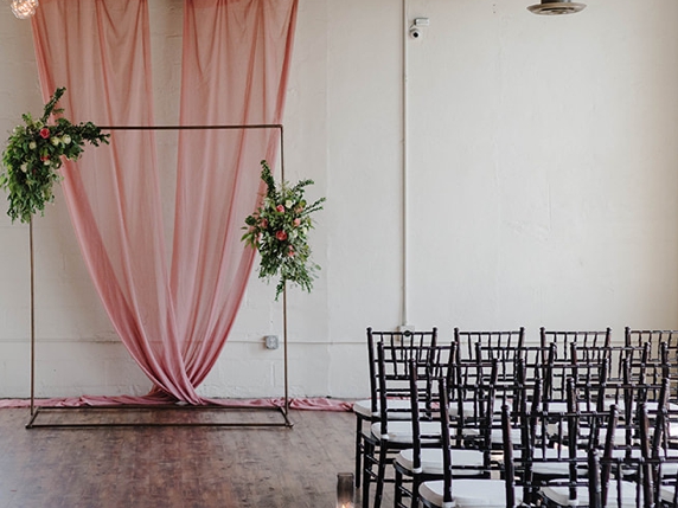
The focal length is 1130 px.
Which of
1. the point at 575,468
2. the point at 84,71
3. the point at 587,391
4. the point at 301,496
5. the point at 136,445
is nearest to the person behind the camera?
the point at 575,468

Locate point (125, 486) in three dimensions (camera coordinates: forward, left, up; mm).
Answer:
(6913, 1322, -1441)

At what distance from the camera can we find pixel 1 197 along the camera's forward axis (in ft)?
32.6

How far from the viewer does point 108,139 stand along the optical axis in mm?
9445

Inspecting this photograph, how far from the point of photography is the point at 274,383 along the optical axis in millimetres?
10372

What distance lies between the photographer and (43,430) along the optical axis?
8664 mm

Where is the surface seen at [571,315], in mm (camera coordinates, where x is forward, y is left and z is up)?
(10727, -2077, -556)

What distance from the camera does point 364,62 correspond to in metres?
10.4

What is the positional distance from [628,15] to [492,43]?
1.22 metres

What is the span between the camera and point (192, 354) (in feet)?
32.5

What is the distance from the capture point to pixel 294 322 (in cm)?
1035

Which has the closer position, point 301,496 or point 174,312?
point 301,496

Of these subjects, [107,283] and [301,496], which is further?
[107,283]

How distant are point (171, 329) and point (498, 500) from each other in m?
5.65

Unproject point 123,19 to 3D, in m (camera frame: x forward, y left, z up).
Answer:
(9.83, 1.90, 2.08)

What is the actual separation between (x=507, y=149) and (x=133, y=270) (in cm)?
356

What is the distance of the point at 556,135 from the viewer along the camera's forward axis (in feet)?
34.8

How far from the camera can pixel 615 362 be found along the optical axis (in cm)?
1047

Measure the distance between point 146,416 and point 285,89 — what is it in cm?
310

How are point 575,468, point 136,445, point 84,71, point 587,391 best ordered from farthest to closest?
point 84,71 → point 136,445 → point 587,391 → point 575,468

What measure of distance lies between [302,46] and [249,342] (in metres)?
2.73

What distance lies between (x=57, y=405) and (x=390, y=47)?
4.37 m

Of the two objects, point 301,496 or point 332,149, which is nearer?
point 301,496
